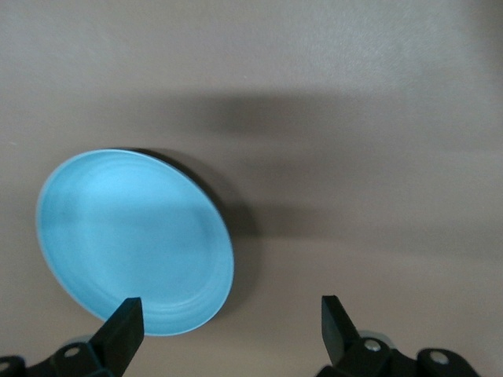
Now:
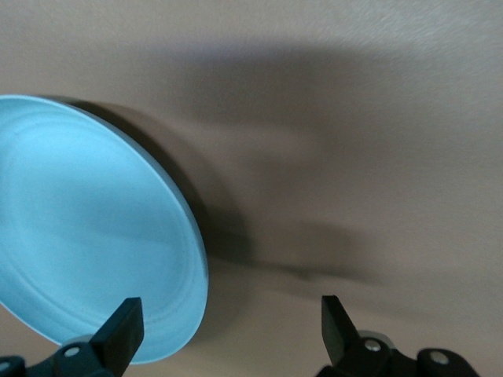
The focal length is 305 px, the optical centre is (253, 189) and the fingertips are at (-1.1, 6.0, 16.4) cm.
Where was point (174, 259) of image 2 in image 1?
[207, 251]
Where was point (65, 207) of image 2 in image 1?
[124, 224]
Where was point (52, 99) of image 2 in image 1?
[120, 149]
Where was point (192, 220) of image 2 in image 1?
[221, 218]
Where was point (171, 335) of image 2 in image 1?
[204, 310]
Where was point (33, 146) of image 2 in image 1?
[102, 182]
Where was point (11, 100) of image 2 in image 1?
[92, 154]
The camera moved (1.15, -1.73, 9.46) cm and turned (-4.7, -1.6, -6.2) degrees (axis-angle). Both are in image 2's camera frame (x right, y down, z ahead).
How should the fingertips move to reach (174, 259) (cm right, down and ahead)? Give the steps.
Same point in image 1: (207, 251)
Lens distortion: small
Corrected for the turn = (207, 251) rotated by (4.7, 1.6, 6.2) degrees = (211, 220)
Disparity in y = 220 - 259 = -39 px
Pixels from centre = 220 - 189 = 31 px
Depth = (focal length × move down - pixels from centre × move ahead) / disparity = (305 × (-1.73) - 31 × 9.46) / (-39) = (-527.65 - 293.26) / (-39) = -820.91 / (-39) = 21.0 cm
Right of the camera = (x - centre x) × depth / focal length = (174 - 253) × 21.0 / 305 = -5.4 cm
Down from the camera = (y - centre y) × depth / focal length = (259 - 189) × 21.0 / 305 = 4.8 cm
Offset = (right, down, depth) - fingertips = (-5.4, 4.8, 21.0) - (-1.1, 6.0, 16.4) = (-4.3, -1.2, 4.6) cm
Would the fingertips close on that exact spot? no
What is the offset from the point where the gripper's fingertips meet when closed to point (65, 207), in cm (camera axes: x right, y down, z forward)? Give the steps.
Same point in image 1: (124, 224)
Lens distortion: small
Corrected for the turn = (124, 224) rotated by (4.7, 1.6, 6.2) degrees = (133, 185)
Disparity in x = 133 - 65 = 68 px
Pixels from centre = 133 - 253 = -120 px
Depth = (focal length × move right - pixels from centre × move ahead) / disparity = (305 × 1.15 - (-120) × 9.46) / 68 = (350.75 - (-1135.2)) / 68 = 1485.95 / 68 = 21.9 cm
Right of the camera = (x - centre x) × depth / focal length = (65 - 253) × 21.9 / 305 = -13.5 cm
Down from the camera = (y - centre y) × depth / focal length = (207 - 189) × 21.9 / 305 = 1.3 cm
Offset = (right, down, depth) - fingertips = (-13.5, 1.3, 21.9) - (-1.1, 6.0, 16.4) = (-12.4, -4.7, 5.5) cm
Would the fingertips close on that exact spot? no
